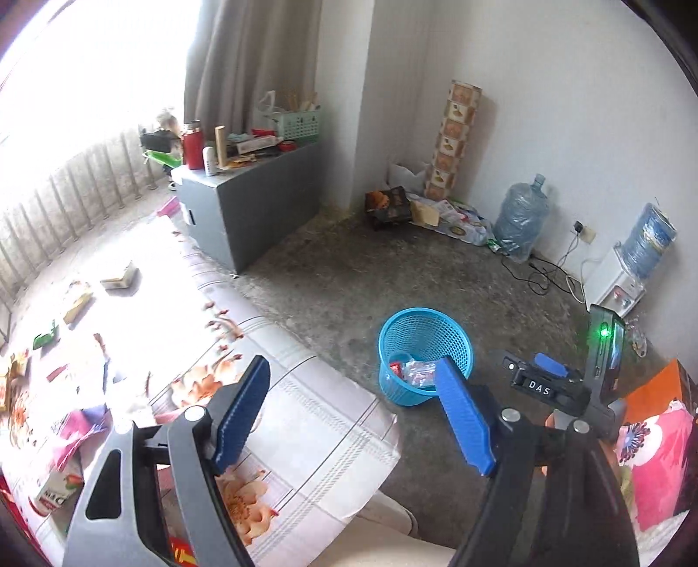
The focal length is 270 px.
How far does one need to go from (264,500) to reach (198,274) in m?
0.34

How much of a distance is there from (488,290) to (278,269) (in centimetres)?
90.2

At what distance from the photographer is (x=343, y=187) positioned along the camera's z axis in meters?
1.24

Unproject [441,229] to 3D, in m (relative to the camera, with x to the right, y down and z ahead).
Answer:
(0.472, -0.329, 1.286)

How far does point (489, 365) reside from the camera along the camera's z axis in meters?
0.83

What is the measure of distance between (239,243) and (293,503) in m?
0.90

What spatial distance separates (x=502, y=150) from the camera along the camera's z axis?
1133 millimetres

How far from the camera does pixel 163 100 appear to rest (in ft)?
2.80

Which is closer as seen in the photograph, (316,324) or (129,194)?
(316,324)

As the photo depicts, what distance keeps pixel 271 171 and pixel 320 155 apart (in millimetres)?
304

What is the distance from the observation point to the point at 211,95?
71.5 centimetres

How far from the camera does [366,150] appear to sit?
1143 millimetres

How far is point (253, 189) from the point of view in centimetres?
84.7

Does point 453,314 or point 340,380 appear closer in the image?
point 340,380

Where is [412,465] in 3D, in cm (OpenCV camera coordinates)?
(17.3, 46.8, 61.2)

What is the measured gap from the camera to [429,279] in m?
1.08

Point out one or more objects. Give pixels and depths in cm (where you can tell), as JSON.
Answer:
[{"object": "grey cabinet", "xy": [258, 205], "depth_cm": 90.7}, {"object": "blue mesh basket", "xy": [425, 323]}, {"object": "flowered cloth", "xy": [306, 415], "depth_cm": 26.0}, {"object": "dispenser", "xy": [620, 284]}, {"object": "carton", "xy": [57, 489]}, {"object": "orange box", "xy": [650, 388]}]

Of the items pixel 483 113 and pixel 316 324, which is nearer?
pixel 316 324
